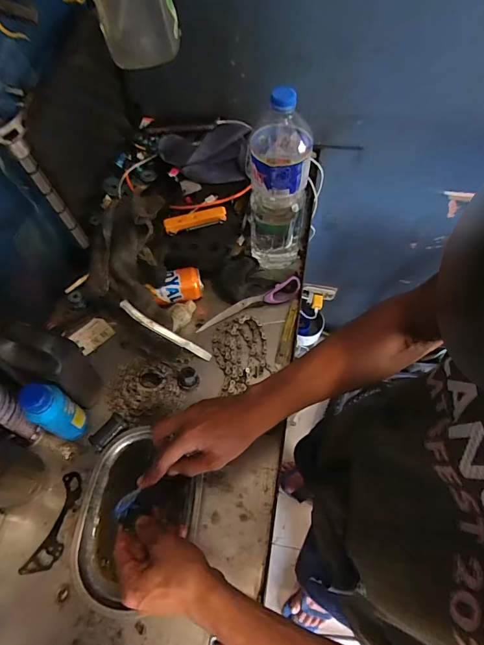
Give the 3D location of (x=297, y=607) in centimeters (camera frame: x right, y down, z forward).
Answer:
(16.6, 85.3, 113.8)

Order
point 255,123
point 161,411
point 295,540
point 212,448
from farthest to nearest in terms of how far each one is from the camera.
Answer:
point 295,540, point 255,123, point 161,411, point 212,448

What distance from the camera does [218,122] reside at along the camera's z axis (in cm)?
77.8

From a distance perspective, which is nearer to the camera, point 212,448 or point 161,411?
point 212,448

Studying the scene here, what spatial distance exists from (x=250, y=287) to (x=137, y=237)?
8.11 inches

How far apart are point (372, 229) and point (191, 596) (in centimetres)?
96.0

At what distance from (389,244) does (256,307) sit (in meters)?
0.617

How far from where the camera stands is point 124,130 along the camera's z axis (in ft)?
2.556

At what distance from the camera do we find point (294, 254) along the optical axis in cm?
73.0

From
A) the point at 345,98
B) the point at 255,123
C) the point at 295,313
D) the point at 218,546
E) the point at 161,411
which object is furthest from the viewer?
the point at 255,123

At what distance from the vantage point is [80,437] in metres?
0.566

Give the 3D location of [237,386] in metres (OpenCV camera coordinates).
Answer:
(-0.008, 0.102, 0.608)

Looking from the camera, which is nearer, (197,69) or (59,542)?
(59,542)

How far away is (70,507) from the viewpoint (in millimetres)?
531

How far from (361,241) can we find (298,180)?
62.9 centimetres

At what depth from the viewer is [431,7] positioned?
58.8cm

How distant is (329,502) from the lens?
1.635 ft

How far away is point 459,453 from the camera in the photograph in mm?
255

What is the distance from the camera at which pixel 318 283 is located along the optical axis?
129.2 centimetres

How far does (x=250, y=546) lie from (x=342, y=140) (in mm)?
803

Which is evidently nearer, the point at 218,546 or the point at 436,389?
the point at 436,389

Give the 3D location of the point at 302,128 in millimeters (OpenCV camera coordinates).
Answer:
(87, -279, 546)

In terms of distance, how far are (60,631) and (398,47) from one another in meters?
1.000
